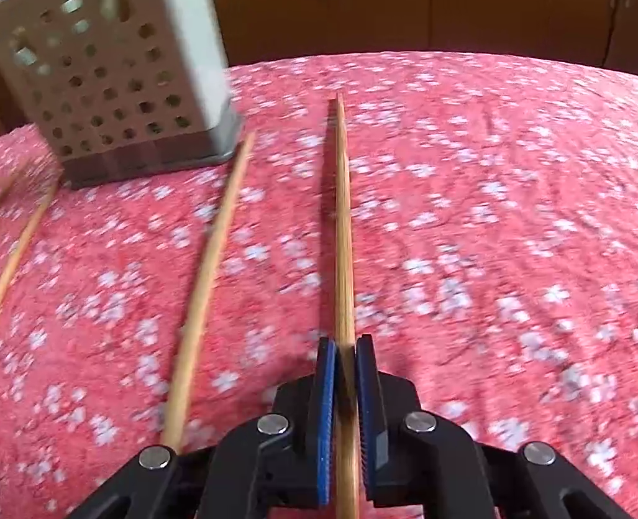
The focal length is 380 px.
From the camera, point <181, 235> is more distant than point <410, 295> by 0.038 m.
